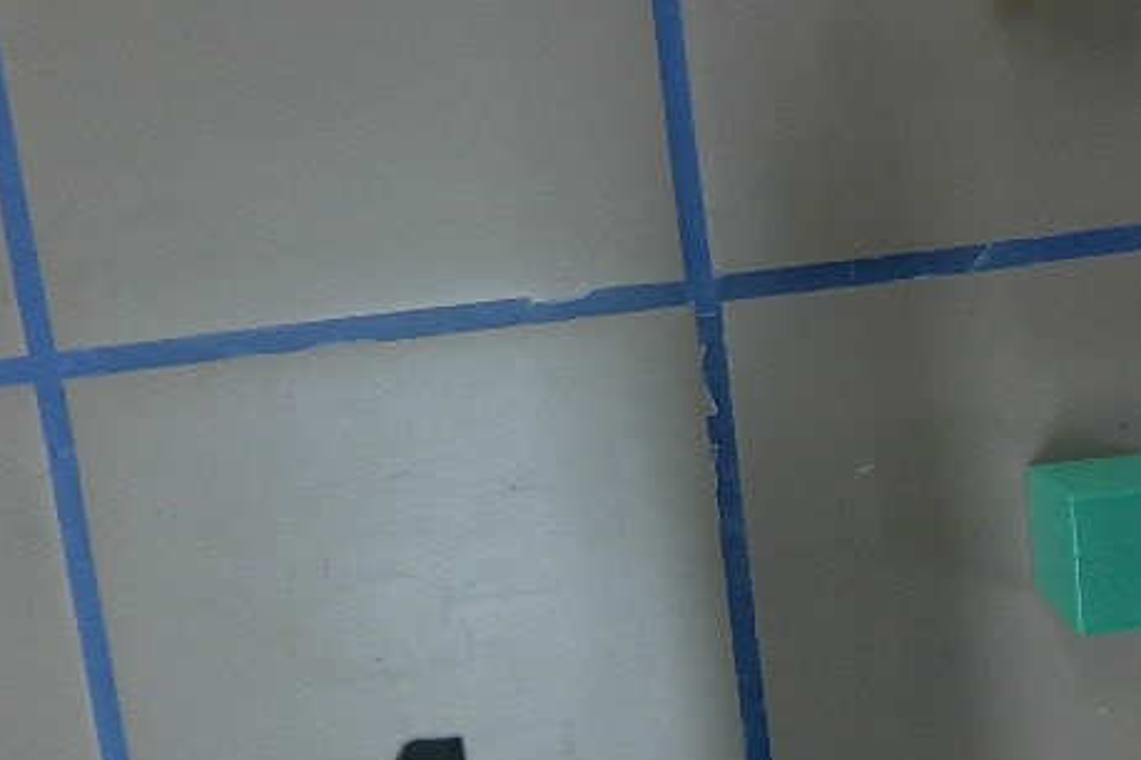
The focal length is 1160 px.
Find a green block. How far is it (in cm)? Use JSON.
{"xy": [1127, 544], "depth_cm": 39.4}
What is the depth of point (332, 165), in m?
0.420
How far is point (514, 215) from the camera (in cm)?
42.4
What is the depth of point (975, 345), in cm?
43.5
